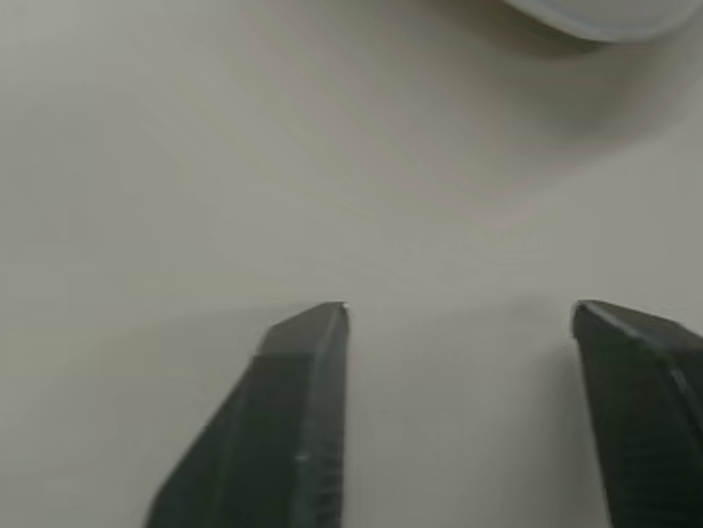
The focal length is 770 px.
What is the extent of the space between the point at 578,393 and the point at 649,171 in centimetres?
4.0

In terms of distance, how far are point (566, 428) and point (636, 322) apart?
1.9 cm

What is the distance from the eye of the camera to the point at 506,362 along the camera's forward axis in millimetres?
103

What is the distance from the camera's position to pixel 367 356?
0.10m

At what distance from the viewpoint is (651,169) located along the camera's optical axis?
0.12 meters

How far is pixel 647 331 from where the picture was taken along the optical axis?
0.08 meters

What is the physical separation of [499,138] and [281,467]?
7.0 centimetres

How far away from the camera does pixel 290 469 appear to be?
6.6 centimetres

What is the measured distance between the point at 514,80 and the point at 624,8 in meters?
0.02

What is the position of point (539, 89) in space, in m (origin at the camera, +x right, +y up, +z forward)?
(0.030, 0.028, 0.122)

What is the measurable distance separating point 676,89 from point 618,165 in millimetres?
18

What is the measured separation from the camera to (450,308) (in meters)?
0.11

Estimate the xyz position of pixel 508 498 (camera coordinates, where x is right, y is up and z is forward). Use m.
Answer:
(0.020, -0.029, 0.094)

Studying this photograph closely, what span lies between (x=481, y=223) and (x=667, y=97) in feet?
0.13

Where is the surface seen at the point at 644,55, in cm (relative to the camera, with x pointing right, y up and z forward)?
(4.9, 3.5, 12.5)

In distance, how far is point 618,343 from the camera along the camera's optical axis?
0.274 ft

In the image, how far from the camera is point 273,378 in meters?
0.07

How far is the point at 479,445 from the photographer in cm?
9.7
